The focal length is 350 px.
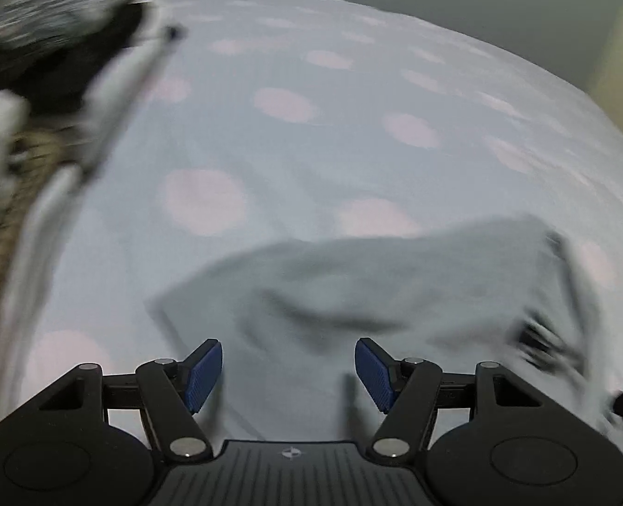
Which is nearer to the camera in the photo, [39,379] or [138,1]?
[39,379]

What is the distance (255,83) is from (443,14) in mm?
1231

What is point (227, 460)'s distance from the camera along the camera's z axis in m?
0.055

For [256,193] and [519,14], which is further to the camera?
[519,14]

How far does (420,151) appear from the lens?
36.3 cm

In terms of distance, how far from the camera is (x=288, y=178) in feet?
0.972

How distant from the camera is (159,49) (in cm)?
40.7

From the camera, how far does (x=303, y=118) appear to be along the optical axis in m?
0.358

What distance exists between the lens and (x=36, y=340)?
0.174m

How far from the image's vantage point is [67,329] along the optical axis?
0.185 m

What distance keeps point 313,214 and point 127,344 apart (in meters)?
0.172

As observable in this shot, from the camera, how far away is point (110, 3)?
0.229 metres

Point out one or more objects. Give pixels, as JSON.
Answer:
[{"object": "grey garment", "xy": [382, 288]}]

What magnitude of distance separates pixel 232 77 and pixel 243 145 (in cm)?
14.9

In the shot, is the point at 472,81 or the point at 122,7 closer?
the point at 122,7

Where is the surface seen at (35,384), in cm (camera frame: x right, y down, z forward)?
(-17.7, 8.4, 15.7)

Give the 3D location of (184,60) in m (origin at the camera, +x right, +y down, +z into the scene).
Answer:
(-0.175, -0.274, 0.409)

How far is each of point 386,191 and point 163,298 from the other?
213 mm
